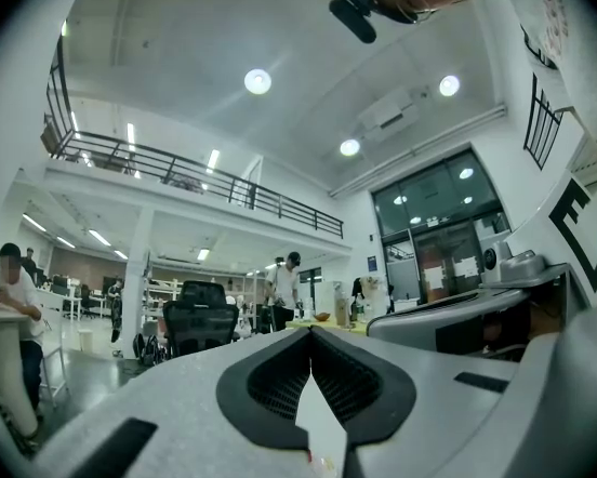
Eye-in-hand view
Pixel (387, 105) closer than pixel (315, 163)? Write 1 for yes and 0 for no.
1
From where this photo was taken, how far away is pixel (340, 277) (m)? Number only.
5.62
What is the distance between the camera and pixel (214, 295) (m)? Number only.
1.03
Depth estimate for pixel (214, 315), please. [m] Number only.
0.99
